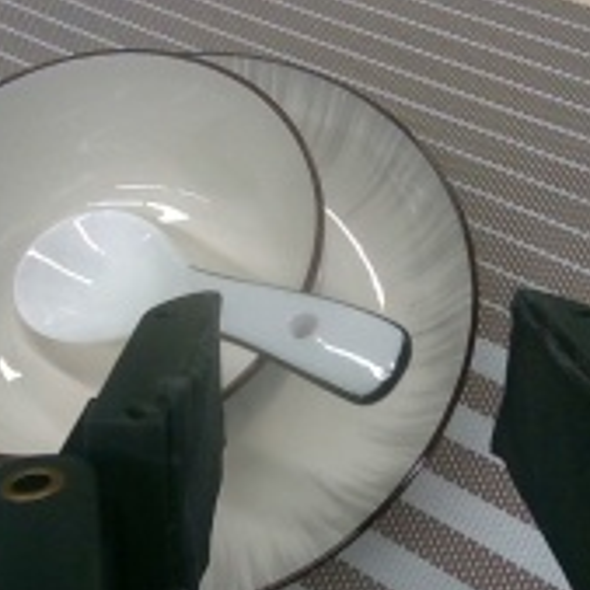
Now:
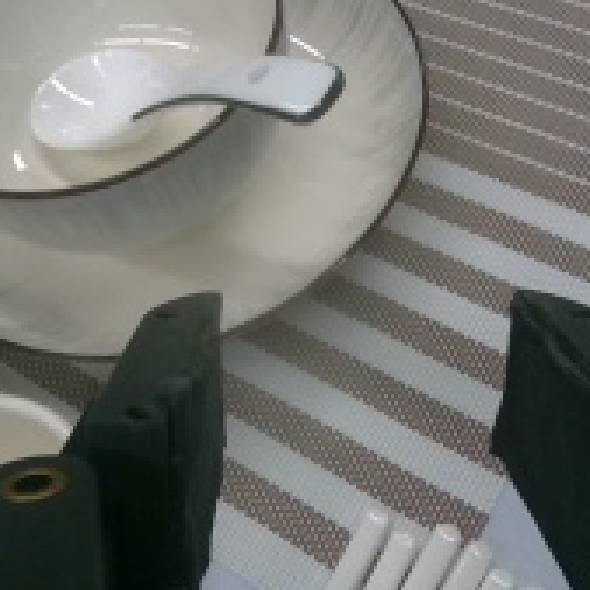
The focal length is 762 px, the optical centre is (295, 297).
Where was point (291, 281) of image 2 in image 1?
[325, 506]
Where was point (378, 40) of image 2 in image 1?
[414, 201]
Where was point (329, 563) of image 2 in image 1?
out of view
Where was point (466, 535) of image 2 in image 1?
out of view
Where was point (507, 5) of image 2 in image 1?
[547, 150]
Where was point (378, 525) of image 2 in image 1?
out of view
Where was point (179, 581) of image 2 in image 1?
on the gripper
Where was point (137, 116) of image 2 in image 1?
hidden
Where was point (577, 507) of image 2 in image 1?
on the gripper
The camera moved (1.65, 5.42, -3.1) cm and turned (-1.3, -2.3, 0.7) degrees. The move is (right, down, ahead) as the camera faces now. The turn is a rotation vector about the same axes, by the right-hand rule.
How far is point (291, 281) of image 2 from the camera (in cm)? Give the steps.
In image 1: (325, 506)
Lens distortion: small
Corrected for the turn = (325, 506) rotated by (1.3, 2.3, -0.7) degrees = (358, 487)
Shift in y = 487 - 281 = 206 px
Pixels from centre = 487 - 297 = 190 px
Depth = (focal length × move down - pixels from centre × move ahead) / shift = (762 × 5.42 - 190 × (-3.1)) / 206 = (4130.04 - (-589)) / 206 = 4719.04 / 206 = 22.9 cm
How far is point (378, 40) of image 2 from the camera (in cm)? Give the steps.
In image 1: (414, 201)
Lens distortion: small
Corrected for the turn = (414, 201) rotated by (1.3, 2.3, -0.7) degrees = (445, 181)
Shift in y = 181 - 40 = 141 px
Pixels from centre = 181 - 297 = -116 px
Depth = (focal length × move down - pixels from centre × move ahead) / shift = (762 × 5.42 - (-116) × (-3.1)) / 141 = (4130.04 - 359.6) / 141 = 3770.44 / 141 = 26.7 cm
